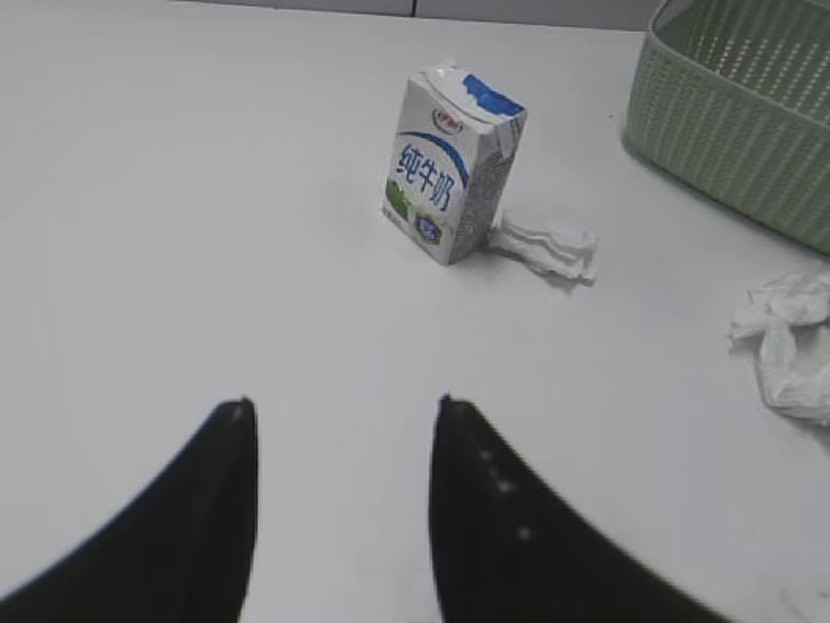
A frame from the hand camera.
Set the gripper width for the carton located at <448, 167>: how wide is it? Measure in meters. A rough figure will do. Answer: 0.07
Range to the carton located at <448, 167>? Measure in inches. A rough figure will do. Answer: 18
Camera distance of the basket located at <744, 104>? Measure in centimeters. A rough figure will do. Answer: 49
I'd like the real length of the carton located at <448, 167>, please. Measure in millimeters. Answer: 112
